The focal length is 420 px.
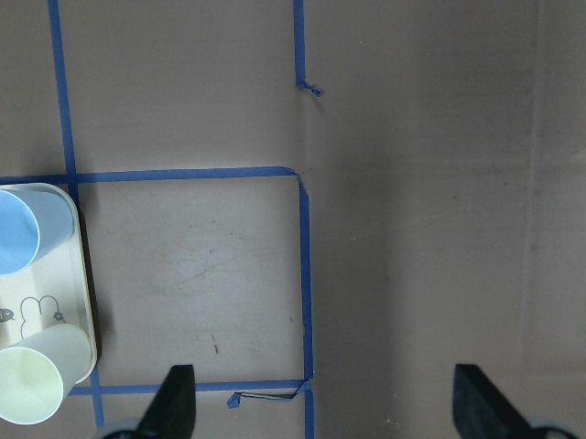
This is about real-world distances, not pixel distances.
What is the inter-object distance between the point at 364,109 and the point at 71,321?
0.390m

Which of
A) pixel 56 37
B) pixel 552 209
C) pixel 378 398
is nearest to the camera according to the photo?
pixel 56 37

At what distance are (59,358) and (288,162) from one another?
0.290 metres

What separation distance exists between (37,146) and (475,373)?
46.1 cm

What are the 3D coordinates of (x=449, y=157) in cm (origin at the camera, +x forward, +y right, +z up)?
(44.3, 16.0, 6.6)

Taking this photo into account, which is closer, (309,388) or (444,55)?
(444,55)

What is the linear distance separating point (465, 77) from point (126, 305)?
1.412 feet

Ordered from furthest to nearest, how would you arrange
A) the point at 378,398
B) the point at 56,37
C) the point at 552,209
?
the point at 378,398
the point at 552,209
the point at 56,37

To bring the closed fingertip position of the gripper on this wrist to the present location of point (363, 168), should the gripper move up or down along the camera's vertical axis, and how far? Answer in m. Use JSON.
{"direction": "up", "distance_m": 0.112}

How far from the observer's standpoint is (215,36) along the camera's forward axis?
1.384ft

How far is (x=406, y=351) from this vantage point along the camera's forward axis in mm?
476

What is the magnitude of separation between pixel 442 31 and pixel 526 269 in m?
0.267

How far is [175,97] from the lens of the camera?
1.413 ft

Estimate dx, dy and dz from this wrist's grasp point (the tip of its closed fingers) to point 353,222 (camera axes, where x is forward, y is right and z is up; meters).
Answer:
(0.292, 0.050, 0.056)

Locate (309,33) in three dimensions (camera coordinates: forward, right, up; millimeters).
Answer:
(422, 14, 187)

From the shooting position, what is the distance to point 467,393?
136mm

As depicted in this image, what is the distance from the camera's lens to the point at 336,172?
17.49 inches

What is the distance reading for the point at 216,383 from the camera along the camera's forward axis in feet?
1.571

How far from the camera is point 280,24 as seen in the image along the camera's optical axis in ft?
1.381

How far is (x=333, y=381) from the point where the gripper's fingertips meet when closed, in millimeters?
345

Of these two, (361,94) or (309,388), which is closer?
(361,94)

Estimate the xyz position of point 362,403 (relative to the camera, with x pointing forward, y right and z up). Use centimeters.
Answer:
(48.5, 7.6, -20.9)

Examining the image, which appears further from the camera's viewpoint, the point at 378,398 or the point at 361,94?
the point at 378,398

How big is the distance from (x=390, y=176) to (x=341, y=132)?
0.225 ft

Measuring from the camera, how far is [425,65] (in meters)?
0.428

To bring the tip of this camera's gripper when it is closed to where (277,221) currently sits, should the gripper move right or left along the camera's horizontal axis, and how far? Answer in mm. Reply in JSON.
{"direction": "left", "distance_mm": 31}

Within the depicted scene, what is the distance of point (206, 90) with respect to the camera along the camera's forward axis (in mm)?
430
